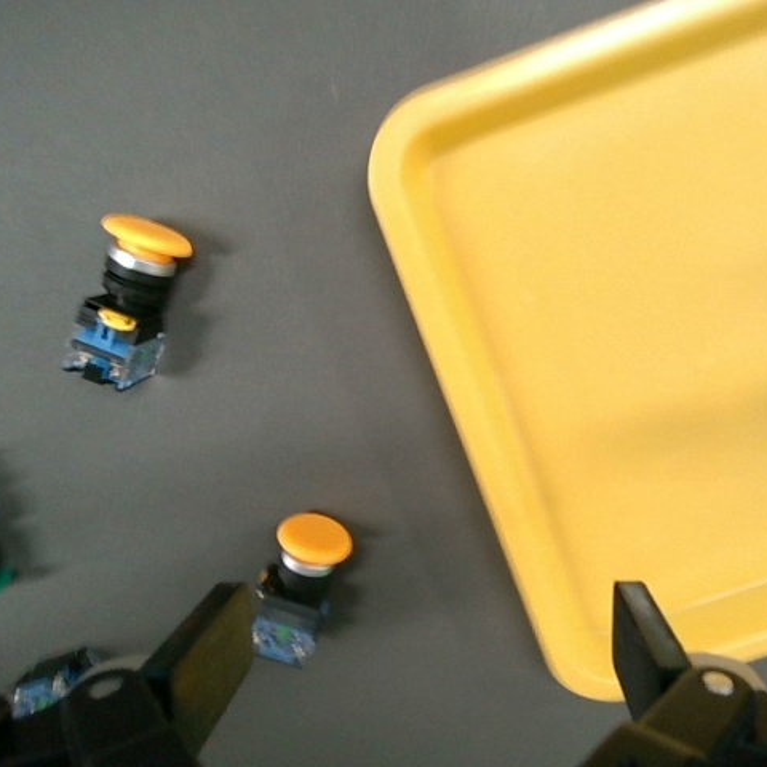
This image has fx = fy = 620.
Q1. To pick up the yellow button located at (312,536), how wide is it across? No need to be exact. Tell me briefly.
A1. Just about 1 inch.

